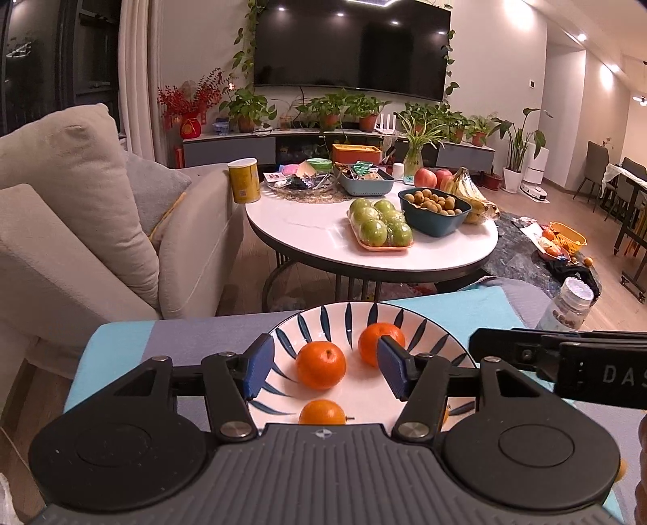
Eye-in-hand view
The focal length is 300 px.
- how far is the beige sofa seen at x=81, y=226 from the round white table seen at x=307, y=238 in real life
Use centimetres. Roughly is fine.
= 48
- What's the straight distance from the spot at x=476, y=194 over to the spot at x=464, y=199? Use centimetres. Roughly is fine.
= 7
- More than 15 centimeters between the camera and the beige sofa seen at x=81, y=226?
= yes
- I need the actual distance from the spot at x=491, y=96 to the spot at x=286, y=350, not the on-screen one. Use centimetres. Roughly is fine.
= 324
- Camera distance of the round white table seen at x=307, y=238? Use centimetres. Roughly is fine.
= 69
